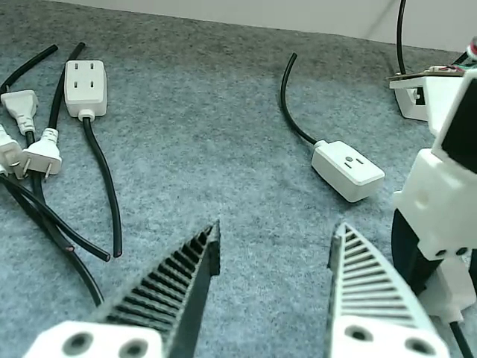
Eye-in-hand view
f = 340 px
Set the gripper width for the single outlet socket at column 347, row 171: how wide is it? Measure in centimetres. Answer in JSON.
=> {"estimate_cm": 3.3}
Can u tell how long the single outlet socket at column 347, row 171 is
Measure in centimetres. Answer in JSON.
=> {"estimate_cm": 5.6}
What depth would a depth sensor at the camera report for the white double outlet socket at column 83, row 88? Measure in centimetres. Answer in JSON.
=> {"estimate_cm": 26.4}
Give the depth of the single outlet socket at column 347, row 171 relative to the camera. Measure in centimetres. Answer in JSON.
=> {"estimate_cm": 24.0}
